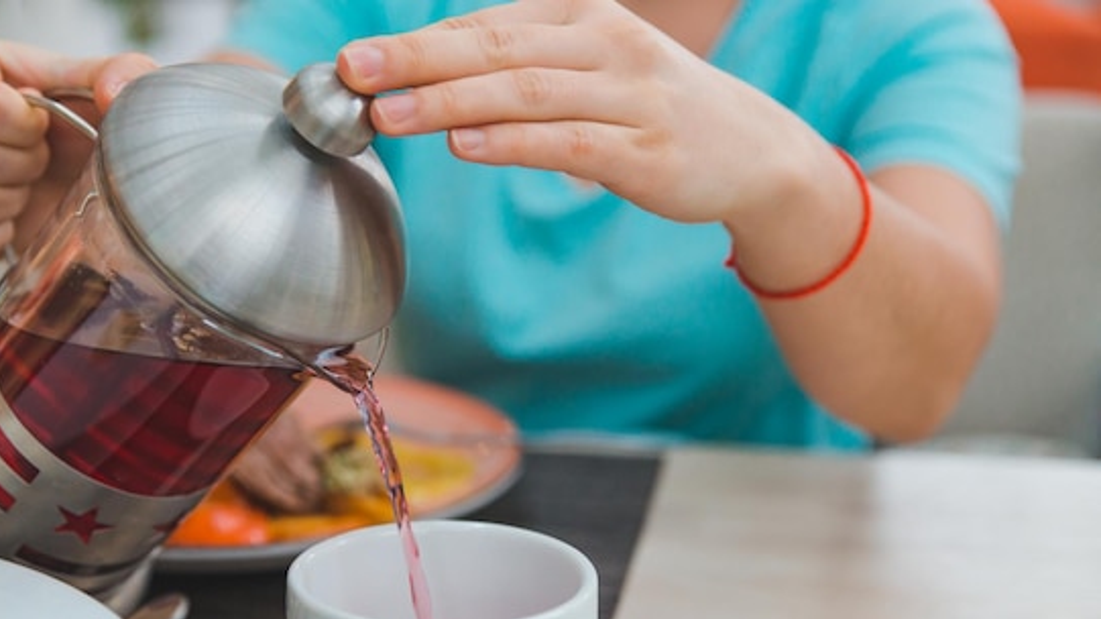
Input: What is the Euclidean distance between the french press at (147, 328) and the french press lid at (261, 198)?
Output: Approximately 61 millimeters.
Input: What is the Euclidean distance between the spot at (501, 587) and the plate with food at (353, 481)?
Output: Approximately 264 millimeters.
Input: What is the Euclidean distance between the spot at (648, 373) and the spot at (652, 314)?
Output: Approximately 47 millimeters.
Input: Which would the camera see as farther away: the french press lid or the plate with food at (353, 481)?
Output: The plate with food.
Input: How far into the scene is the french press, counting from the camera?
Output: Approximately 659 millimeters.
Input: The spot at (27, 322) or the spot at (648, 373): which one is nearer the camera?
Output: The spot at (27, 322).
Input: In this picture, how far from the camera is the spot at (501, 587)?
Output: Approximately 687 millimeters.
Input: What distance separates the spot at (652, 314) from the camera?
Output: Approximately 1158 millimeters.
